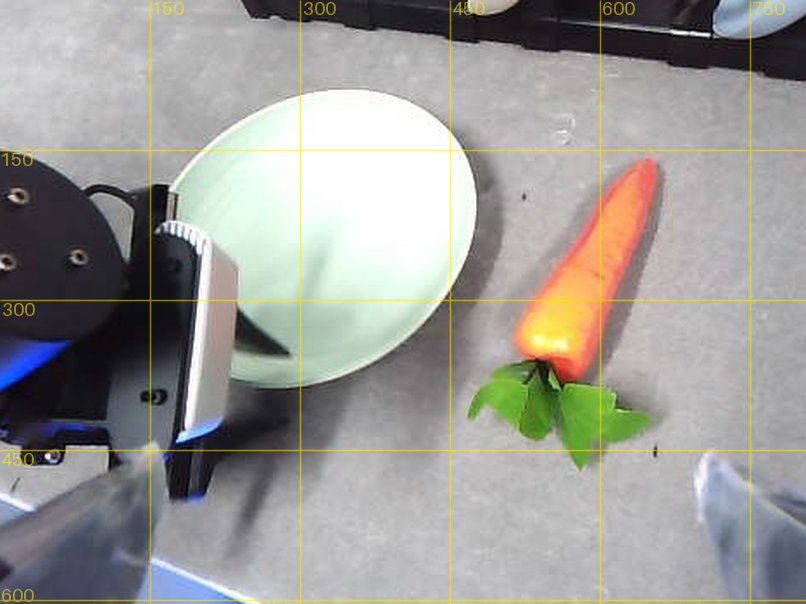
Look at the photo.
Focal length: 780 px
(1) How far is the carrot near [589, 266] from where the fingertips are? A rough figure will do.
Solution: 10 in
